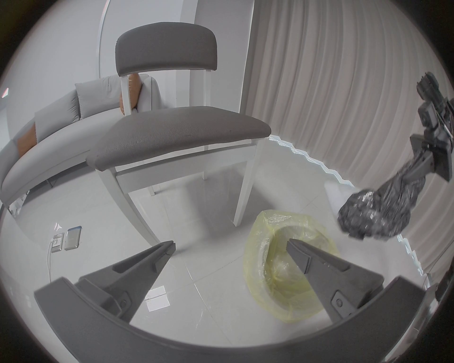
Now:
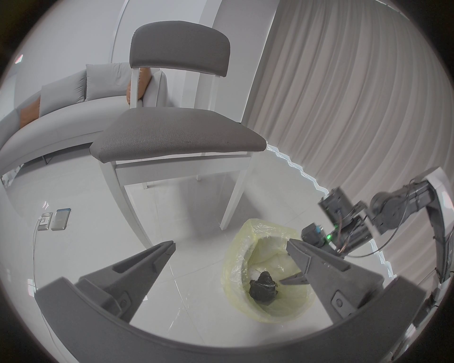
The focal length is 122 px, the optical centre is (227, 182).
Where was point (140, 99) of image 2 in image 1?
[134, 108]
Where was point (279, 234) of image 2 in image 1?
[296, 222]
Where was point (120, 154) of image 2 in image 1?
[117, 158]
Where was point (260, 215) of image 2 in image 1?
[272, 206]
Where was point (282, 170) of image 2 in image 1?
[287, 158]
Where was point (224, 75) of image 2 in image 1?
[214, 68]
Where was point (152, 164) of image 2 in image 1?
[153, 165]
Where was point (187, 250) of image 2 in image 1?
[203, 252]
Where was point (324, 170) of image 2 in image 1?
[330, 152]
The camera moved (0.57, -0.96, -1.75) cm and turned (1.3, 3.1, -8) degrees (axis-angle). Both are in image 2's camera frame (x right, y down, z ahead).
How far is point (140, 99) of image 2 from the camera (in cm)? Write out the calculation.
Same point in image 1: (134, 108)
Lens distortion: too large to triangulate
Estimated depth ≈ 67.2 cm
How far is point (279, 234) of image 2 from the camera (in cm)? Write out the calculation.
Same point in image 1: (296, 222)
Lens distortion: too large to triangulate
Estimated depth ≈ 31.8 cm
